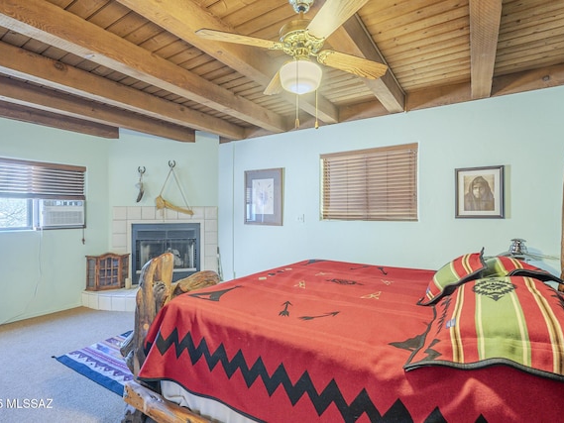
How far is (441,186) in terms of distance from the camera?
10.0ft

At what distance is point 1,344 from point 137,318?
7.38 ft

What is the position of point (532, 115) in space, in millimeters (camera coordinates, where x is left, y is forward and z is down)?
(-2178, 2659, -835)

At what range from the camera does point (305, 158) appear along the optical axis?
392 cm

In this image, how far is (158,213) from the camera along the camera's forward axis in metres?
4.47

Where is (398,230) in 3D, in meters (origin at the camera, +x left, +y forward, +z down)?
(-1.25, 3.28, 0.20)

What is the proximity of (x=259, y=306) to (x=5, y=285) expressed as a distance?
3.57m

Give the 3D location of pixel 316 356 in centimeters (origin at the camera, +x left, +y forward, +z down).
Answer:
(-13, 111, 52)

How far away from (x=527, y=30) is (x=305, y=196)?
8.24 feet

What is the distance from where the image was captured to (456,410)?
855mm

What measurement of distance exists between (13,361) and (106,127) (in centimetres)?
289

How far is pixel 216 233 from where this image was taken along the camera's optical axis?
472 centimetres

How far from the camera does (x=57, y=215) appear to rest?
3875mm

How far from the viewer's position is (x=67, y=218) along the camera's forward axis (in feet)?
13.0

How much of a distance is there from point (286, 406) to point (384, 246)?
2.52 m

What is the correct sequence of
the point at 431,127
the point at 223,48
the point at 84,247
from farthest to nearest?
the point at 84,247 → the point at 431,127 → the point at 223,48

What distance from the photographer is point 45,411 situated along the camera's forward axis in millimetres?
1954

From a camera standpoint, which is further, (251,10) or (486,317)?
(251,10)

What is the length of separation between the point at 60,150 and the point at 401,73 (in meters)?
4.06

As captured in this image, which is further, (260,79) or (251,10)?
(260,79)

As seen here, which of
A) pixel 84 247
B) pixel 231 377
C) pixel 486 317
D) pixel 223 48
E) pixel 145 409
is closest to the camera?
pixel 486 317

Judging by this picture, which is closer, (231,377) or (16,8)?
(231,377)

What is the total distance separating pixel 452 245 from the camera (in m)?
3.01
